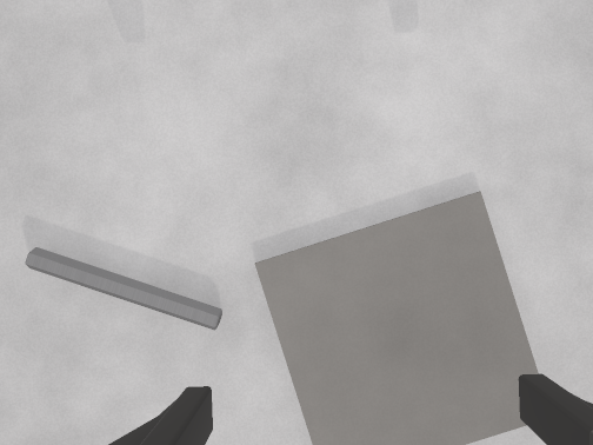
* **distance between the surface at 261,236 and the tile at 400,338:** 6.7 centimeters
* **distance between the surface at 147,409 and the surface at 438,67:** 17.5 centimeters
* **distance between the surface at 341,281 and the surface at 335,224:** 2.3 centimeters
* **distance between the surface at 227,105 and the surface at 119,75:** 4.4 centimeters
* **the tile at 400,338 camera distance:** 19.0 centimeters
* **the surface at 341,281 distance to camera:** 19.1 centimeters
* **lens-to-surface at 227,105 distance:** 19.7 centimeters
